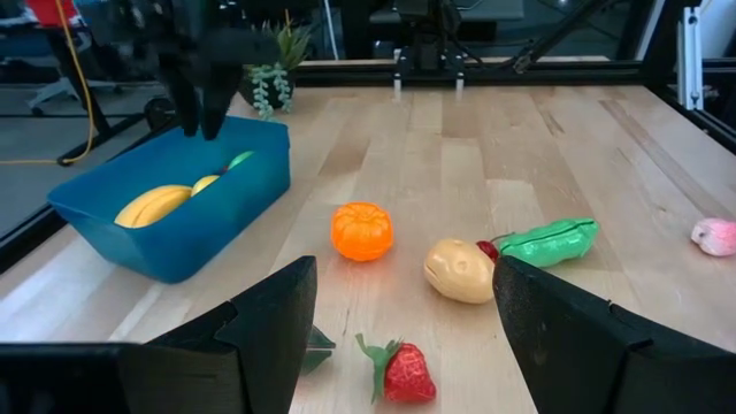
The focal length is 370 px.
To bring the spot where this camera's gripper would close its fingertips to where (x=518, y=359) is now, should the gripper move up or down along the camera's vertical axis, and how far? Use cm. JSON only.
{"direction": "down", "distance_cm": 1.8}

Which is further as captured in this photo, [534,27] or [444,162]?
[534,27]

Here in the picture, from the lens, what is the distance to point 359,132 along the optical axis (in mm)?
518

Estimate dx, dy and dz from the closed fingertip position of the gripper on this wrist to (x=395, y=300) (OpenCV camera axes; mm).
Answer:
(7, 47, 167)

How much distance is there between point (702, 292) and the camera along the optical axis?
0.872ft

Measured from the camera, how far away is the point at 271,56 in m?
0.328

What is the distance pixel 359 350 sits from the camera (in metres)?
0.245

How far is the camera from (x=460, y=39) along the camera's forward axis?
2.944 ft

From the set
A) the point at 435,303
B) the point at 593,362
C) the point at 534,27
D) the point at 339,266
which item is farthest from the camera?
the point at 534,27

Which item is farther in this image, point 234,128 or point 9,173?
point 9,173

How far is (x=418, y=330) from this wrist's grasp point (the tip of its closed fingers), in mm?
159

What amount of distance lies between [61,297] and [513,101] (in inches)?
23.56

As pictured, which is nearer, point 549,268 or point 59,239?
point 549,268

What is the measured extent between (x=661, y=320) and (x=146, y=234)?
1.183 ft

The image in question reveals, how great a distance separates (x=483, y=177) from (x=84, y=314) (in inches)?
15.00

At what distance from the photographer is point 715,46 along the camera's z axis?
2673mm

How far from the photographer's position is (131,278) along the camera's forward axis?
0.310 metres

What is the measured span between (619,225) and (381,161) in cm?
25.1

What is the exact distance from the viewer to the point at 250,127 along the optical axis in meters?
0.402

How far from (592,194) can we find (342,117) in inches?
13.82

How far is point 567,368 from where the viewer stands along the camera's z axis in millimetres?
73

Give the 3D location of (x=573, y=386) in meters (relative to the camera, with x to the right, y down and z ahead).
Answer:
(0.039, 0.034, 0.071)

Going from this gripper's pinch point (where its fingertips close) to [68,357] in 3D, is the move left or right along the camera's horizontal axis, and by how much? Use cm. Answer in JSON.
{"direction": "left", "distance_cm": 3.9}

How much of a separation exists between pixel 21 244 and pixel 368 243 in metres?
0.327

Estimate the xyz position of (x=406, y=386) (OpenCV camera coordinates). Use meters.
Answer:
(0.019, 0.097, 0.205)

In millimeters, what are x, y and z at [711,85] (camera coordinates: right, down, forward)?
(539, -199, 585)

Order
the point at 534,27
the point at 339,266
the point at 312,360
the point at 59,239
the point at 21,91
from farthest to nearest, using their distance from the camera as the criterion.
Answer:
the point at 21,91, the point at 534,27, the point at 59,239, the point at 339,266, the point at 312,360
